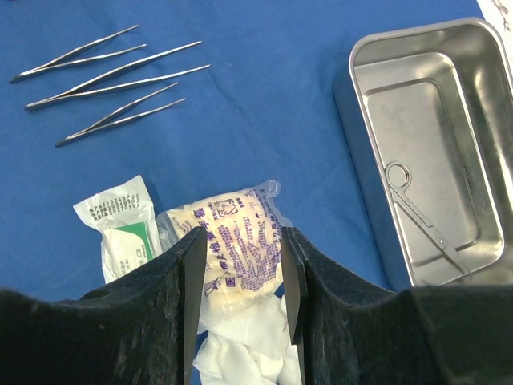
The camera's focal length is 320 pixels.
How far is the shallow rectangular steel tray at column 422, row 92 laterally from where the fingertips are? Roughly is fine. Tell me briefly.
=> Best guess: 17 centimeters right.
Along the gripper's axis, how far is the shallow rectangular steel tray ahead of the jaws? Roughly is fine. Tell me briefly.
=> 19 centimeters from the fingertips.
